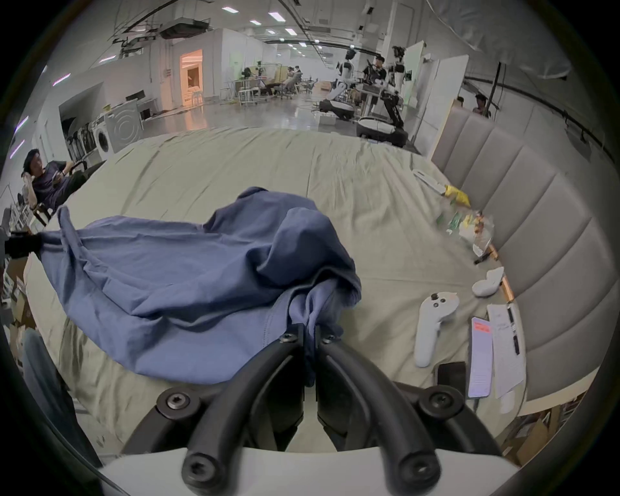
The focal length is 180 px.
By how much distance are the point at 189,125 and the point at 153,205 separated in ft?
13.423

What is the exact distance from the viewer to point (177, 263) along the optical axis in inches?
9.82

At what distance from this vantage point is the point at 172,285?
0.216m

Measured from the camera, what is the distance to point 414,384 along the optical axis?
0.615ft

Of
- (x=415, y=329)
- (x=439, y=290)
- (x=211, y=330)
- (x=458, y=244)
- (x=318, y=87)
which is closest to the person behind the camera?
(x=211, y=330)

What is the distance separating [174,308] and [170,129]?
4738mm

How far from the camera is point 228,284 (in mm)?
197

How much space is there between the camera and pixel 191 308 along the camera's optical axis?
195mm

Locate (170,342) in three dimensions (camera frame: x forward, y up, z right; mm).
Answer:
(168, -120, -178)

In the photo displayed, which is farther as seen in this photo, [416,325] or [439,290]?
[439,290]

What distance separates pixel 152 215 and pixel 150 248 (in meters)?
0.126

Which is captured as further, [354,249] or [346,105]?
[346,105]

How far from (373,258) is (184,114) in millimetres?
6208

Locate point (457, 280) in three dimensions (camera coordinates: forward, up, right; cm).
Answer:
(30.8, -7.0, 31.7)

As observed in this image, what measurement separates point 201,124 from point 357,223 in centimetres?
409.0

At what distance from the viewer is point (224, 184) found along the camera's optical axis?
41.5 cm

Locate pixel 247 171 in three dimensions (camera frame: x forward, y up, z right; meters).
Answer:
(0.460, 0.211, -0.172)

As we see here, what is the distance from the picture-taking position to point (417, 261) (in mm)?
328

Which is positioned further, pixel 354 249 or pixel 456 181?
pixel 456 181

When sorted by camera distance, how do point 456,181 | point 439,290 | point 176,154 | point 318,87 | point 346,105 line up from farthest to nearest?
point 318,87
point 346,105
point 456,181
point 176,154
point 439,290

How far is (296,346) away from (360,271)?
23.9cm

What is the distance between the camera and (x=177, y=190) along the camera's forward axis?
1.263ft

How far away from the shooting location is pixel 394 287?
0.288m
